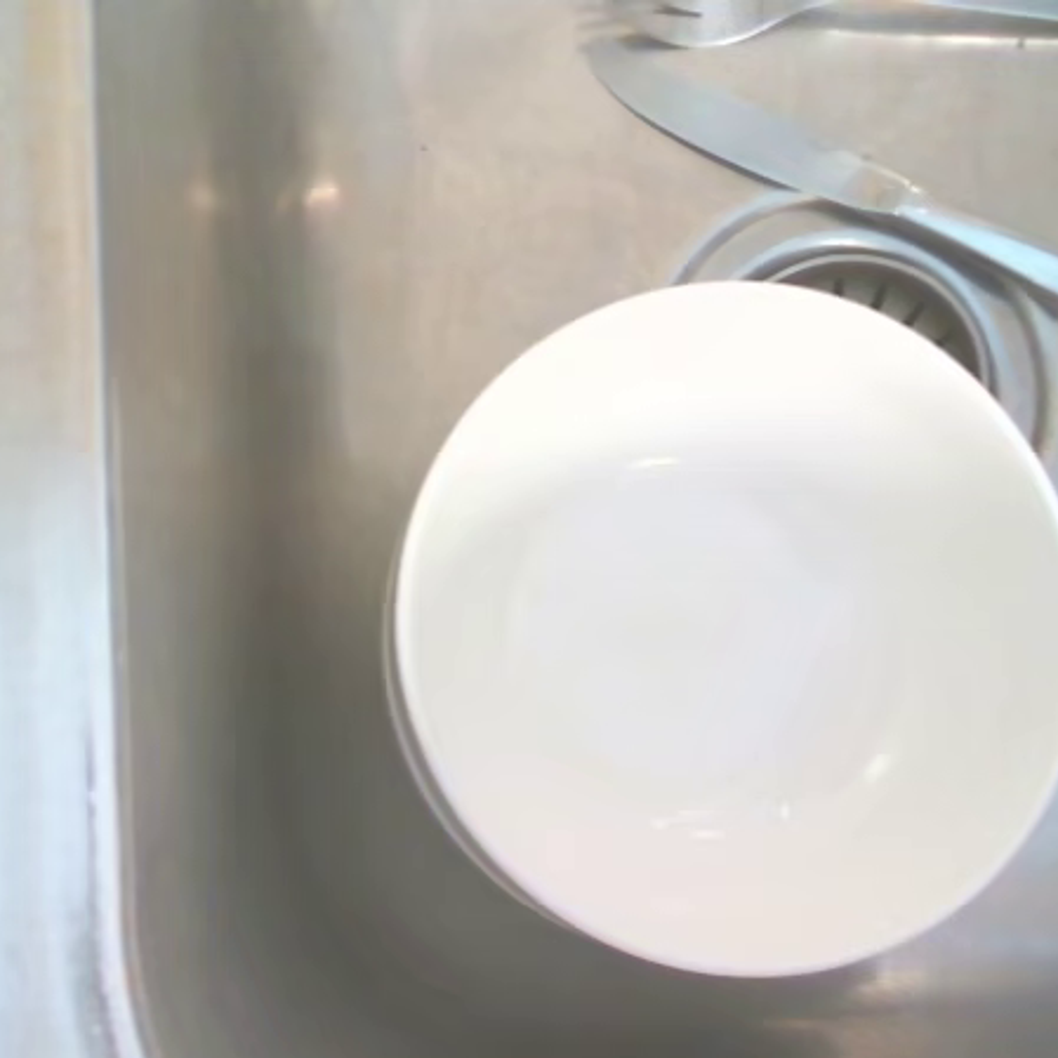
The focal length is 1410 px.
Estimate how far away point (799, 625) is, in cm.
34.8
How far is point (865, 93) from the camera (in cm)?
43.0
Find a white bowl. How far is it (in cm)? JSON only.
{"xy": [734, 649], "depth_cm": 34.9}
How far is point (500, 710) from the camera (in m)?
0.34
